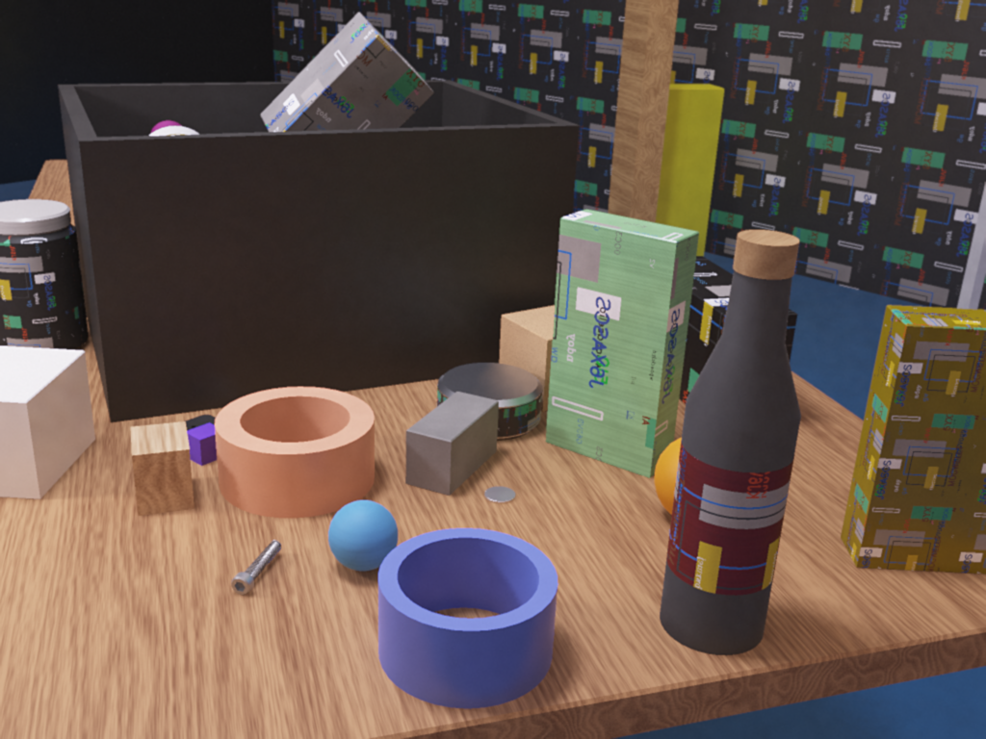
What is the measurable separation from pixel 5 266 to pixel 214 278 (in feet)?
0.709

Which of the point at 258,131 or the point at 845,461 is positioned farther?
the point at 258,131

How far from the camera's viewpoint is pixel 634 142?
271.6 centimetres

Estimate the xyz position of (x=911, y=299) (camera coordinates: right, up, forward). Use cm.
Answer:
(128.7, 21.5, 315.3)

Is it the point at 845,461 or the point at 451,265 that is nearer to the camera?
the point at 845,461

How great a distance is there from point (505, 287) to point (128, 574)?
418mm

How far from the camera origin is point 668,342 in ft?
2.365

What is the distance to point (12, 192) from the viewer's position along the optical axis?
13.020 ft

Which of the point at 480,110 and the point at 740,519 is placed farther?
the point at 480,110

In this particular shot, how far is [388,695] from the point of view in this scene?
0.529 meters

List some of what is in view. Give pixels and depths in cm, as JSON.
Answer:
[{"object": "block", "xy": [162, 468], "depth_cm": 67.3}, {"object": "can", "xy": [502, 388], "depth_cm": 81.3}]

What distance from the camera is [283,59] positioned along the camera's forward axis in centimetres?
483.5

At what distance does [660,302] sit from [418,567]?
26.0 centimetres

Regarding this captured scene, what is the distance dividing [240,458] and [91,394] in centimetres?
24.7

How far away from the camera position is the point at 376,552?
0.612 m

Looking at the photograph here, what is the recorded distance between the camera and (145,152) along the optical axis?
0.743 metres

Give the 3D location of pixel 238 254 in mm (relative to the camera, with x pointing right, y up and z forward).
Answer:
(-198, 90, 798)

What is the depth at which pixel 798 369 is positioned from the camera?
2.600 m
